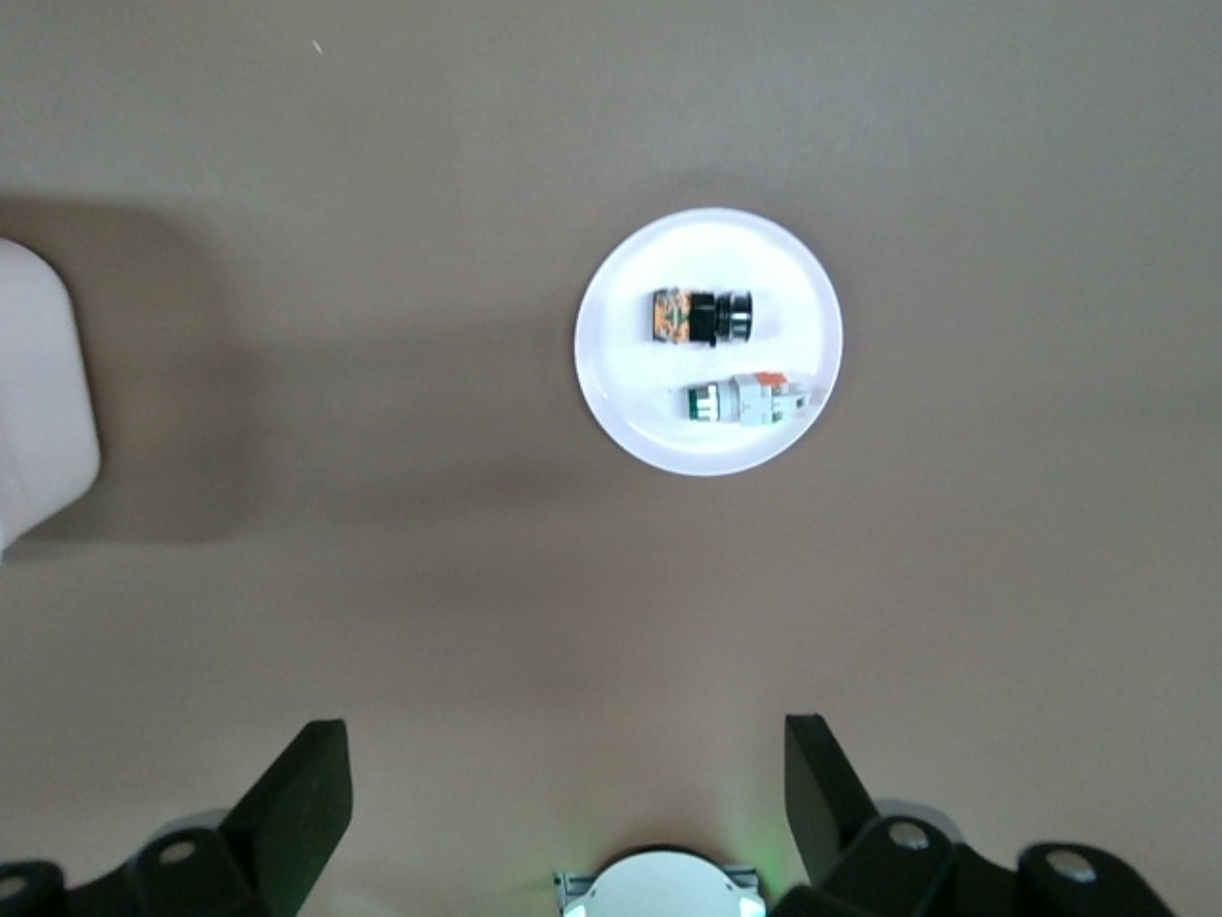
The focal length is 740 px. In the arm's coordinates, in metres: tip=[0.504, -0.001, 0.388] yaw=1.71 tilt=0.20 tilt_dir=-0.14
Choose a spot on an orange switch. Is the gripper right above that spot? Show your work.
Orange switch: pixel (701, 318)
Spot straight below the gripper: (623, 382)
Gap right in the image ~ 0.054 m
Gap up in the image ~ 0.048 m
Image right, in the arm's axes = (cos(yaw), sin(yaw)) = (cos(1.71), sin(1.71)) = (-0.139, 0.990)
Image up, in the arm's axes = (-sin(yaw), cos(yaw)) = (-0.990, -0.139)
Move = gap right * image right + gap up * image up = 0.054 * (-0.139, 0.990) + 0.048 * (-0.990, -0.139) = (-0.055, 0.047) m
Goal = tip + move = (0.504, -0.001) + (-0.055, 0.047) = (0.449, 0.046) m
Distance to move = sqrt((-0.055)**2 + 0.047**2) = 0.072 m
Lined up (within 0.02 m)? 0.072 >= 0.02, so no
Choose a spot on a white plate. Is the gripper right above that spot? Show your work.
White plate: pixel (631, 411)
Spot straight below the gripper: (623, 382)
Gap right in the image ~ 0.006 m
Gap up in the image ~ -0.022 m
Image right, in the arm's axes = (cos(yaw), sin(yaw)) = (cos(1.71), sin(1.71)) = (-0.139, 0.990)
Image up, in the arm's axes = (-sin(yaw), cos(yaw)) = (-0.990, -0.139)
Move = gap right * image right + gap up * image up = 0.006 * (-0.139, 0.990) + (-0.022) * (-0.990, -0.139) = (0.021, 0.009) m
Goal = tip + move = (0.504, -0.001) + (0.021, 0.009) = (0.525, 0.008) m
Distance to move = sqrt(0.021**2 + 0.009**2) = 0.023 m
Lined up (within 0.02 m)? 0.023 >= 0.02, so no
